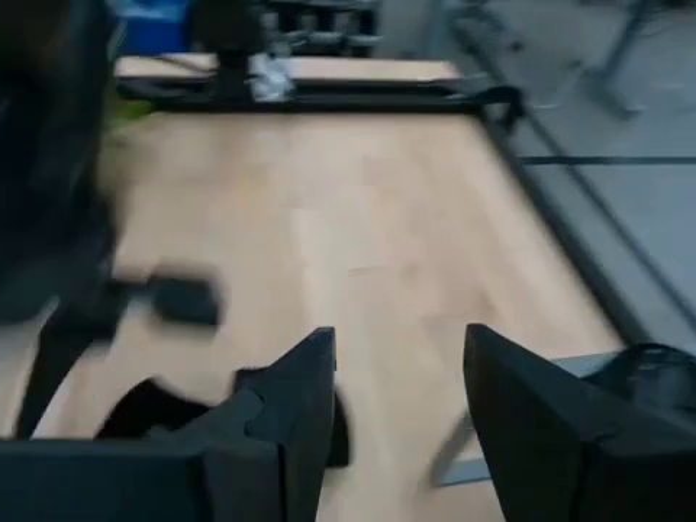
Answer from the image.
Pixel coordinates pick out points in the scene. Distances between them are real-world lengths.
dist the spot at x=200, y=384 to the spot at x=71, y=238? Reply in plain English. Estimated: 235 mm.
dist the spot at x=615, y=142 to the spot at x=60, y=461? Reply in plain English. Estimated: 3011 mm.
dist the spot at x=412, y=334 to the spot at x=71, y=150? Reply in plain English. Estimated: 328 mm.
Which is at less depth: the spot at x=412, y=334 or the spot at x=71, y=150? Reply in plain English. It looks like the spot at x=71, y=150 is nearer.
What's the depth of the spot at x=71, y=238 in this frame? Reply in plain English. Close to 177 mm.
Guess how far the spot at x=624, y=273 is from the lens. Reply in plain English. Depth: 1808 mm.
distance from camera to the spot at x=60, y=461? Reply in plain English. The camera is 35 mm from the spot at x=60, y=461.
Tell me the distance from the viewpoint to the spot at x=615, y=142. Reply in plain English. 2564 mm.
